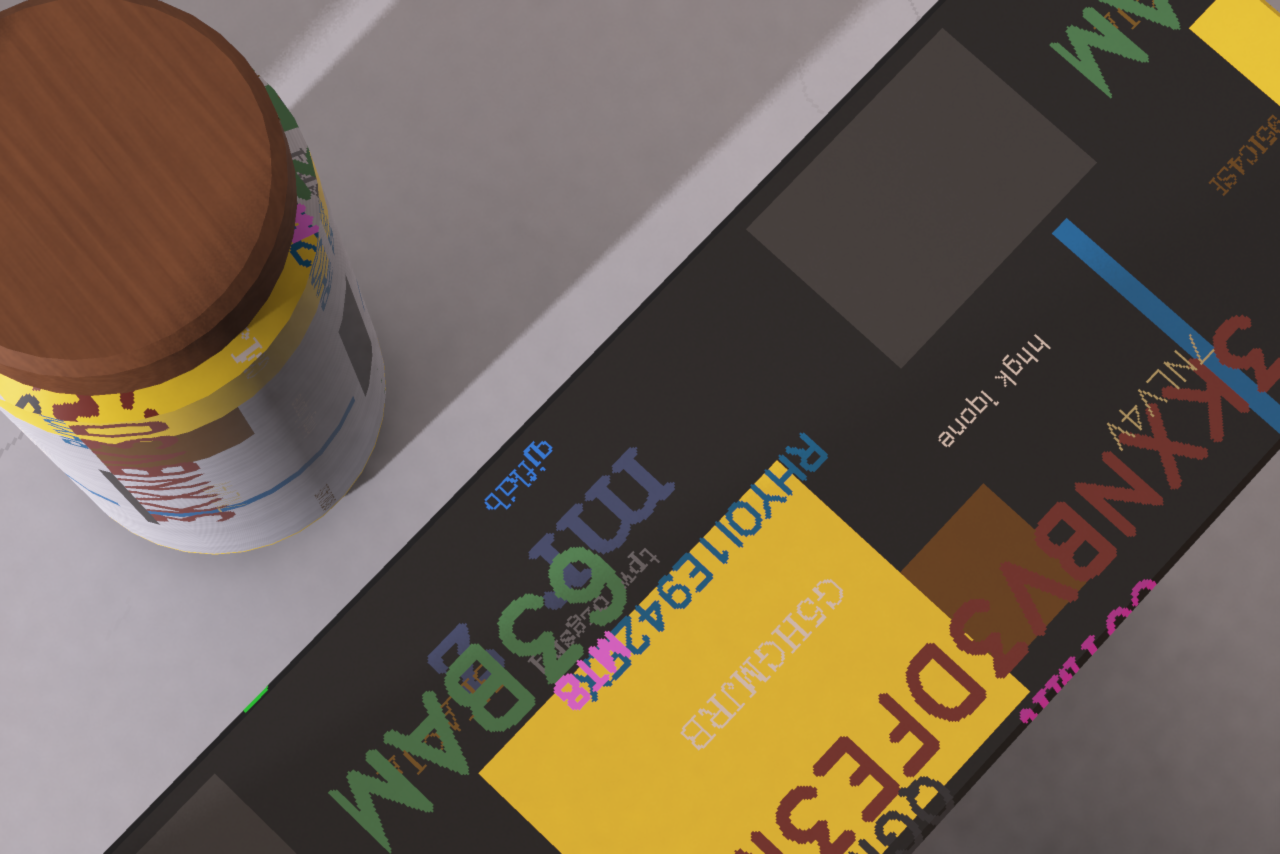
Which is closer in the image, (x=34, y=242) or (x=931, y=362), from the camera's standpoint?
(x=931, y=362)

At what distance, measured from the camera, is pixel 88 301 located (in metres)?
0.366

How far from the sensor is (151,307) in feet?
1.201

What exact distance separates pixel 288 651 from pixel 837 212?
231mm

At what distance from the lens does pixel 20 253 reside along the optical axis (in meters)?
0.368

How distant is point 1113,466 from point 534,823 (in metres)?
0.073

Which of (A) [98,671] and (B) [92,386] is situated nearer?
(B) [92,386]

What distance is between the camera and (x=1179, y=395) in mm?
284

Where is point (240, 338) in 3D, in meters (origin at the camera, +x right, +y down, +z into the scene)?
(-0.058, -0.013, 0.383)

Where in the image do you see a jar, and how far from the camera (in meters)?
[174,281], 0.367 meters

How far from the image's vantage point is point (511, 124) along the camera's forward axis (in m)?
0.515

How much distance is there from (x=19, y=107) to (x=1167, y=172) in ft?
0.553

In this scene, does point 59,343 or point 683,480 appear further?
point 59,343

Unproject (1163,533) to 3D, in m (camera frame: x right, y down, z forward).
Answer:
(0.056, 0.011, 0.281)

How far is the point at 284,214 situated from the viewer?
0.372 m

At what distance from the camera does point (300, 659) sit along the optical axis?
277mm

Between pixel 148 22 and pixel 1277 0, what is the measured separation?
9.69 inches

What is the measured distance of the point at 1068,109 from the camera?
0.955ft
